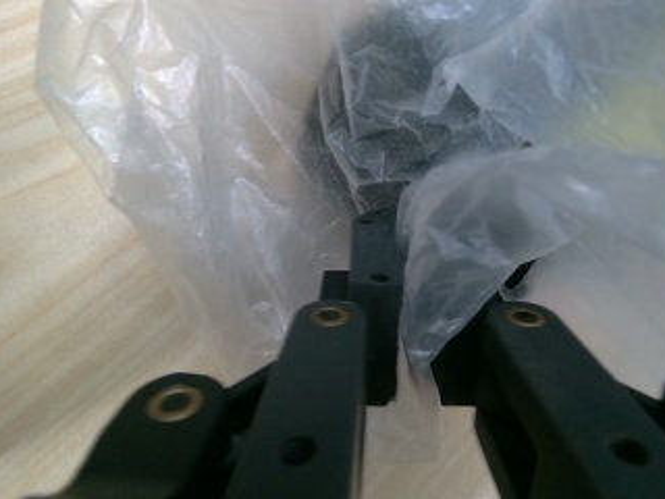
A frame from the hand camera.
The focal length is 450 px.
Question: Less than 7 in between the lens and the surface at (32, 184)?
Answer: yep

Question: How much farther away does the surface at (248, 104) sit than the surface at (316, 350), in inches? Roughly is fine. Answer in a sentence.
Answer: The depth gap between the surface at (316, 350) and the farther surface at (248, 104) is 2 in.

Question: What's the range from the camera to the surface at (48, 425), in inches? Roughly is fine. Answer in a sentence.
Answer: The picture puts the surface at (48, 425) at a depth of 4 in.

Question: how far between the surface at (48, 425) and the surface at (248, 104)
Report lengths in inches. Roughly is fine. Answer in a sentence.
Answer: The distance of the surface at (48, 425) from the surface at (248, 104) is about 4 in.

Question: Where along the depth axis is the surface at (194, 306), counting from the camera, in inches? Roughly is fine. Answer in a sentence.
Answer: The surface at (194, 306) sits 4 in from the camera.

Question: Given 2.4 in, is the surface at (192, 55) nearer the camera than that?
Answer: nope

